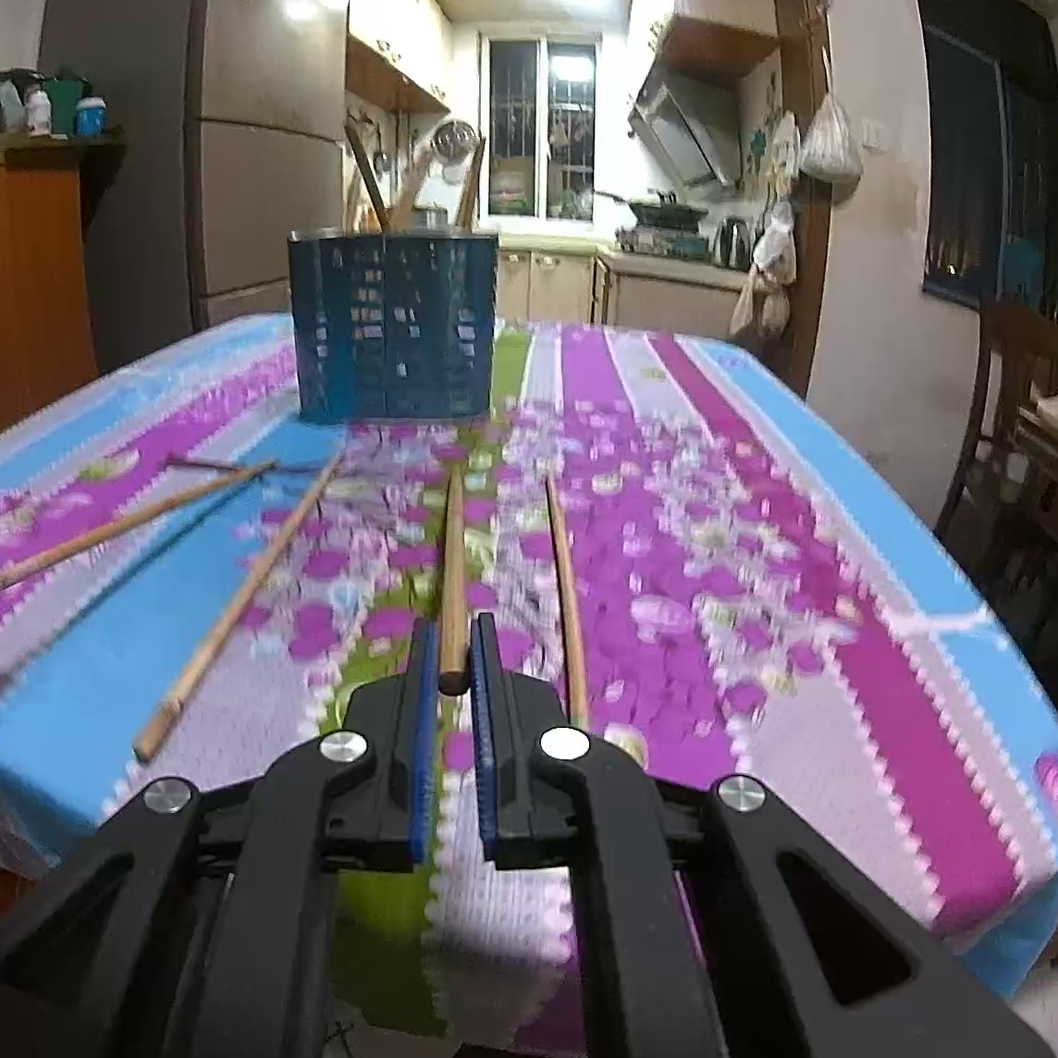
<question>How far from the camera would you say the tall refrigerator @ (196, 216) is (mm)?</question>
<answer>approx. 878 mm</answer>
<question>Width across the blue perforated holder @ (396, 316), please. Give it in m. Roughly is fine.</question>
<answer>approx. 0.14 m</answer>
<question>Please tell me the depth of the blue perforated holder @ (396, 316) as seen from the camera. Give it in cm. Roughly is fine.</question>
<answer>approx. 37 cm</answer>
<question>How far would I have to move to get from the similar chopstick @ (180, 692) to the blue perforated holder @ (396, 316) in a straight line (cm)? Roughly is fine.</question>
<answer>approx. 28 cm</answer>
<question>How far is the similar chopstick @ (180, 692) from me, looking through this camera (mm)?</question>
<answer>approx. 176 mm</answer>
